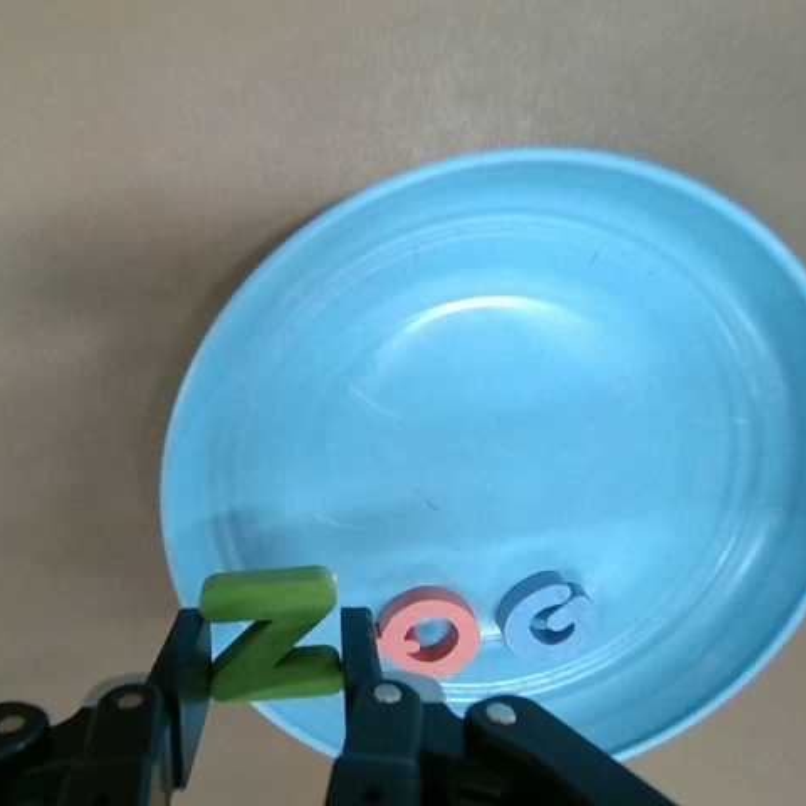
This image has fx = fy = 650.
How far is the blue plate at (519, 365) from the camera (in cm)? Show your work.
Real size ≈ 14.0 cm
Edges: (461, 593), (632, 160)
Apparent size = sqrt((632 - 461)^2 + (593 - 160)^2) = 466 px
Distance from the camera = focal length * real size / apparent size = 650 * 14.0 / 466 = 19.5 cm
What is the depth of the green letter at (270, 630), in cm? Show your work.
Real size ≈ 2.9 cm
Edges: (266, 571), (276, 697)
Apparent size = sqrt((276 - 266)^2 + (697 - 571)^2) = 126 px
Distance from the camera = focal length * real size / apparent size = 650 * 2.9 / 126 = 15.0 cm
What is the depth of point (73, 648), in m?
0.228
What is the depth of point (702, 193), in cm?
15.7
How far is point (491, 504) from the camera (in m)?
0.210
